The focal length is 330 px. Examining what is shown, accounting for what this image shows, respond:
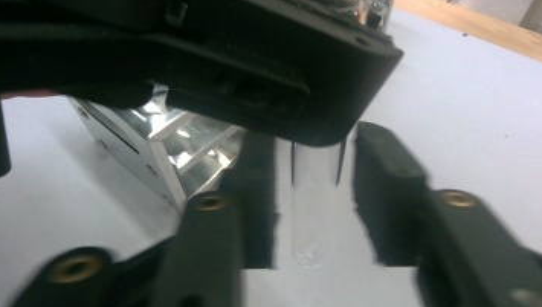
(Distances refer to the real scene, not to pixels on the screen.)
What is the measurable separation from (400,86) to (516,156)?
0.338 ft

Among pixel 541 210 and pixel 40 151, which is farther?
pixel 40 151

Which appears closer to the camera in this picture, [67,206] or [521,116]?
[67,206]

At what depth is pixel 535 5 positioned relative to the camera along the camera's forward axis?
119.8 cm

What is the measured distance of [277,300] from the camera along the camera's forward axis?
172mm

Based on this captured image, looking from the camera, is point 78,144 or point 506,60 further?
point 506,60

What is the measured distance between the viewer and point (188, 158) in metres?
0.181

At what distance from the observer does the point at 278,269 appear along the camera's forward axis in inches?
7.20

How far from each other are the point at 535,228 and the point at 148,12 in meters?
0.237

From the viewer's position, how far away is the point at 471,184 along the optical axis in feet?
0.699

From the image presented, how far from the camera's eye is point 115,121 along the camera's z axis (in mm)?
169

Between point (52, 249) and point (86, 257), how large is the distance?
0.164 meters

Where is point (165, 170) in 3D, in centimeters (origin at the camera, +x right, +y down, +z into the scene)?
(-5.3, 0.9, 17.1)

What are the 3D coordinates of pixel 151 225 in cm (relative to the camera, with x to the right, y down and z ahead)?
(-7.1, 4.3, 20.3)

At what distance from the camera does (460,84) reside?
0.278 metres

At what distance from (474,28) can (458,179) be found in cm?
25.8

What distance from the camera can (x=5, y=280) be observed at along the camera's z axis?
0.185 m
